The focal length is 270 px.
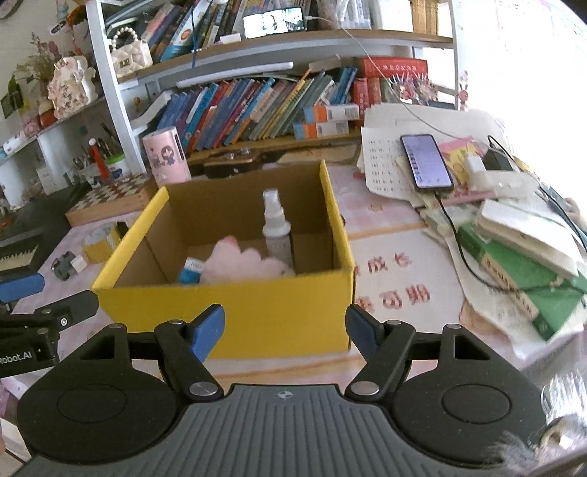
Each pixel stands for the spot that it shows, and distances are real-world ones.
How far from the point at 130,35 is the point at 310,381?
85.4cm

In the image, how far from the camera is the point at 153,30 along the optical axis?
1.659 ft

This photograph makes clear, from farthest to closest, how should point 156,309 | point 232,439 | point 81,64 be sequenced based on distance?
point 81,64 → point 156,309 → point 232,439

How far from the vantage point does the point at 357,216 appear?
449mm

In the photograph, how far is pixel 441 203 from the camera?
39.8 centimetres

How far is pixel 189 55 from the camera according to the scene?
536 millimetres

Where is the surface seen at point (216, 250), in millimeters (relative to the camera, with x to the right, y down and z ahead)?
(-73, 8, 296)

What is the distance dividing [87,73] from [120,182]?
1.167 ft

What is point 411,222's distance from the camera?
1.353 ft

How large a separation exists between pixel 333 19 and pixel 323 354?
2.238 ft

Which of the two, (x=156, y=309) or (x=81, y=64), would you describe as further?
(x=81, y=64)

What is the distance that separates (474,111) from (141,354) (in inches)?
28.77

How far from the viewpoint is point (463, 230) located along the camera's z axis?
32.7cm

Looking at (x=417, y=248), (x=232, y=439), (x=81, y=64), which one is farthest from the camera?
(x=81, y=64)

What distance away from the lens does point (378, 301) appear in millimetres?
306

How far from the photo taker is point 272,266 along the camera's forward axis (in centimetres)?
30.1

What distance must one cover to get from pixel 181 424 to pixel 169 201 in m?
0.394

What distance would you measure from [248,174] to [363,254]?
19.3 centimetres

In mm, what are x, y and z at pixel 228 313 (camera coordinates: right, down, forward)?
(-45, 57, 218)

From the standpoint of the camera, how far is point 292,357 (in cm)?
26.5

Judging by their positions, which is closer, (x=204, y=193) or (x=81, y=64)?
(x=204, y=193)

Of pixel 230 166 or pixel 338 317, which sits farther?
pixel 230 166

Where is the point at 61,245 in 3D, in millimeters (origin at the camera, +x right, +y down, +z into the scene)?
(-585, 4, 554)
